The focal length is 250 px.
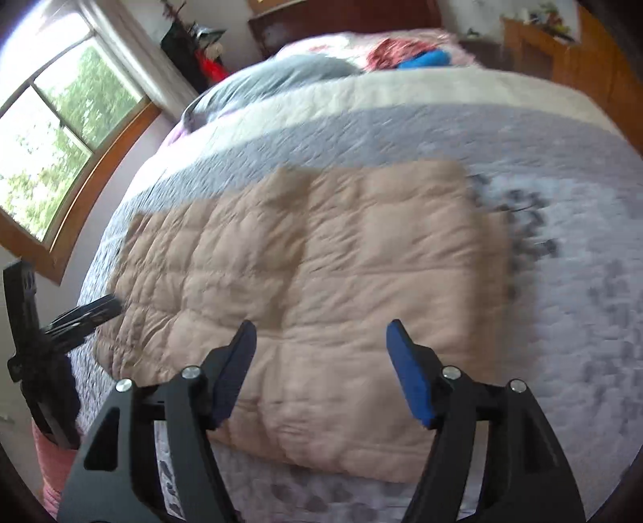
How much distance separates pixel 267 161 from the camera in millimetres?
335

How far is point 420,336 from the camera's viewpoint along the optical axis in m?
0.15

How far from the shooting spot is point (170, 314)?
0.24 metres

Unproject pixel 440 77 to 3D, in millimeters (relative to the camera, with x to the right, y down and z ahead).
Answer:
(214, -345, 315)

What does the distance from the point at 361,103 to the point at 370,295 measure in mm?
324

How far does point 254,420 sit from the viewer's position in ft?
0.54

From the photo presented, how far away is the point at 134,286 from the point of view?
288 mm

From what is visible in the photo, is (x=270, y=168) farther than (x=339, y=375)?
Yes

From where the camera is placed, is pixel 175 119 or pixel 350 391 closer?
pixel 350 391

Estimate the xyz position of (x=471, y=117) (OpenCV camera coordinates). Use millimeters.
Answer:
(203, -202, 246)

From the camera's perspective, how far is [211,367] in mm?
77

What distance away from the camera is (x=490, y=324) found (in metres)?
0.13

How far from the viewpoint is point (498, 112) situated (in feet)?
0.77

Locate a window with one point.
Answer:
(60, 133)

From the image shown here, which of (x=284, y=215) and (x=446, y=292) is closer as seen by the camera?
(x=446, y=292)

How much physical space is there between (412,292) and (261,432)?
0.521 ft

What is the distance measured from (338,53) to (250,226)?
1.87 m

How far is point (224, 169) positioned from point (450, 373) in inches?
16.56
